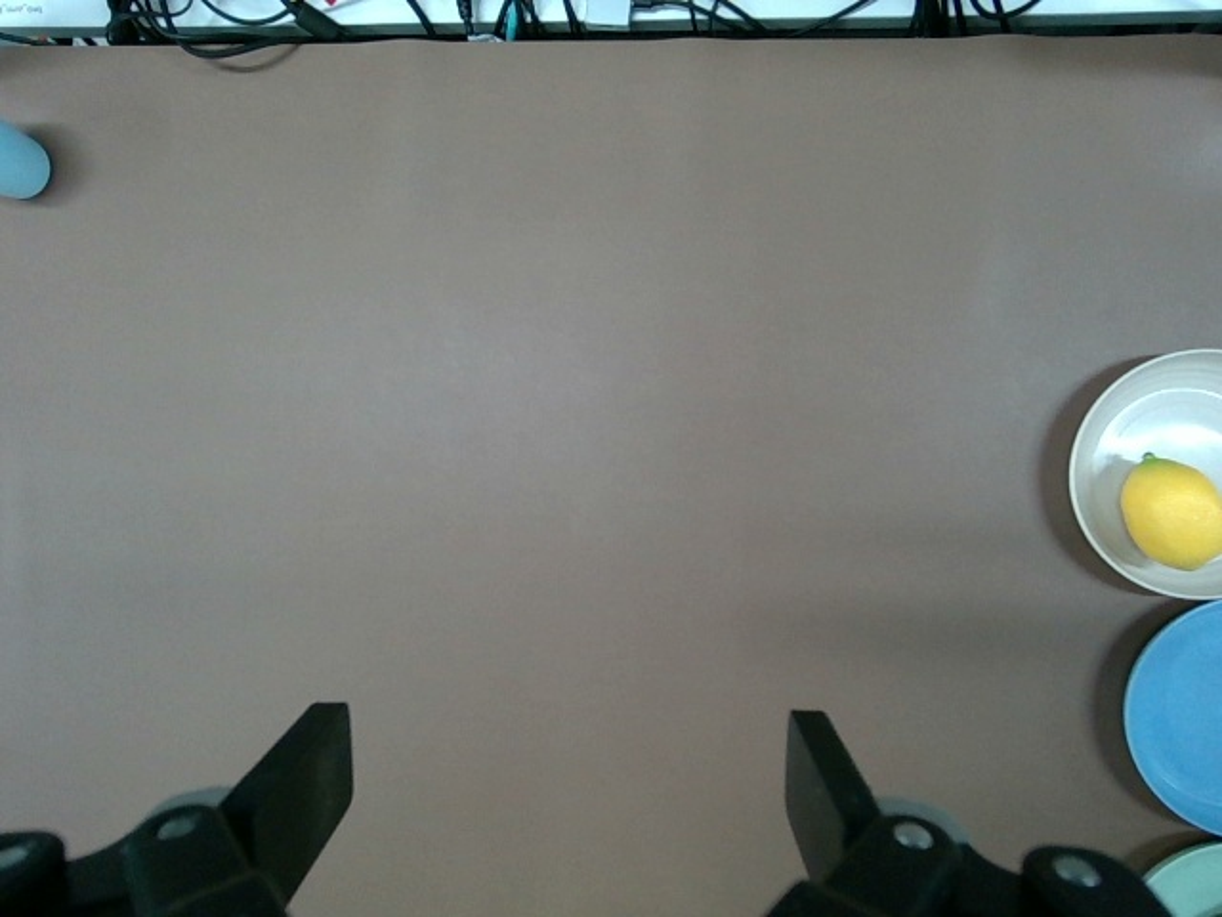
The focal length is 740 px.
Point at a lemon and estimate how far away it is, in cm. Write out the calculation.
Position in the image: (1169, 501)
Endpoints: (1158, 560), (1190, 466)
Span in pixels = sqrt((1190 - 1158)^2 + (560 - 466)^2) = 99 px
Real span ≈ 7.5 cm
Depth = focal length * real span / span in pixels = 740 * 7.5 / 99 = 56.1 cm
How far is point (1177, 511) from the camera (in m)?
0.550
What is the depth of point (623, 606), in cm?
65.4
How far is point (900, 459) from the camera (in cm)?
62.7
